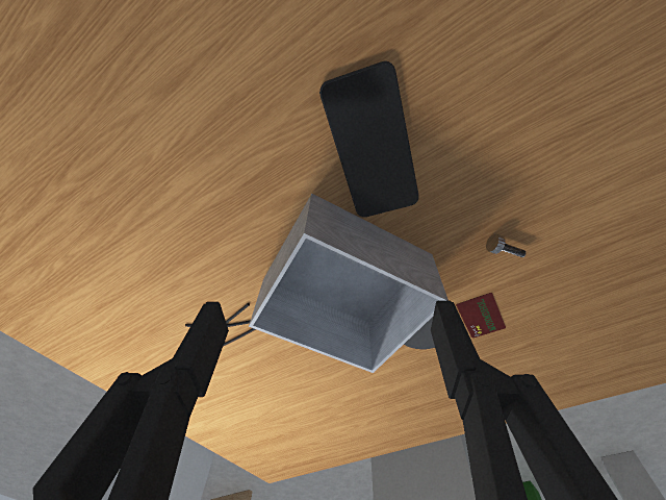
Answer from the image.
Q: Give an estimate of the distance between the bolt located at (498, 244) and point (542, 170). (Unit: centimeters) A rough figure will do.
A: ~10 centimeters
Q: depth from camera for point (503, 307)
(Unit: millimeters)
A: ~502 millimeters
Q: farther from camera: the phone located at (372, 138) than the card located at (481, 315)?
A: no
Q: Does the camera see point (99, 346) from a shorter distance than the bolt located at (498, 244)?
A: no
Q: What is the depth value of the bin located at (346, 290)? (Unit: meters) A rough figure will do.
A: ~0.49 meters
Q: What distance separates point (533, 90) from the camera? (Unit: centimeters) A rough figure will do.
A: ~33 centimeters
